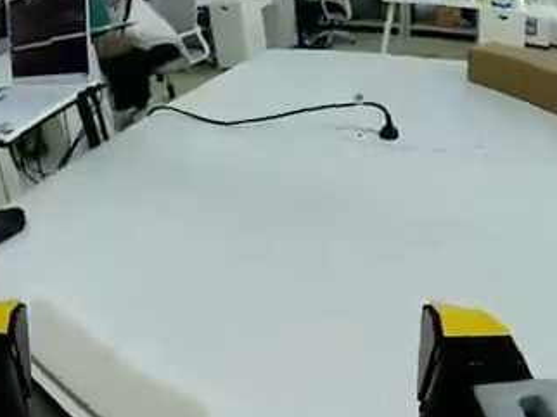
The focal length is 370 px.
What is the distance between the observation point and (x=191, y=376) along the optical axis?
0.300 meters

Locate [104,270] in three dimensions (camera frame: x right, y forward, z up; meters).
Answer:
(-0.208, 0.409, -0.083)

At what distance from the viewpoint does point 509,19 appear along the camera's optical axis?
2160 mm

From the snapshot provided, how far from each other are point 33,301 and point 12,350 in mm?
374

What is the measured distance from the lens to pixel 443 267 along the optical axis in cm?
38.2

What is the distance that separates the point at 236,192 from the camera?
1.745ft

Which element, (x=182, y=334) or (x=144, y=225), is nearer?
(x=182, y=334)

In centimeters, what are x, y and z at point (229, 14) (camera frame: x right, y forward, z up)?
(-47.7, 347.9, 205.1)

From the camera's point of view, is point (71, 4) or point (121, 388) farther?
point (71, 4)

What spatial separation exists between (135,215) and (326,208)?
0.267 m

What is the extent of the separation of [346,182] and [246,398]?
1.115 ft

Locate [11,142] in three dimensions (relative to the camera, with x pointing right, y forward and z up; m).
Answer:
(-0.459, 0.504, 0.100)

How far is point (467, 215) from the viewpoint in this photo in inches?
17.47

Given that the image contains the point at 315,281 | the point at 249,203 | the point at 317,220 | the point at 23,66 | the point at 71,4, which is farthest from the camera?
the point at 23,66

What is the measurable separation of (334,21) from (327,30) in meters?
0.158

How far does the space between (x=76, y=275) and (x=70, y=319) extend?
70 millimetres

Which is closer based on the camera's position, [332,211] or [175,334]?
[175,334]

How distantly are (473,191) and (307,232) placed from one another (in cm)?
25.6

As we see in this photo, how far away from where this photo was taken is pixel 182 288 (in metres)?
0.388

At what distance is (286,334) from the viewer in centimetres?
33.5

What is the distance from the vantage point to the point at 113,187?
56.1cm

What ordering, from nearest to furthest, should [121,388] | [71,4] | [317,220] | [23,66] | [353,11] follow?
[121,388] → [317,220] → [71,4] → [23,66] → [353,11]

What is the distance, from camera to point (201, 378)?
11.77 inches
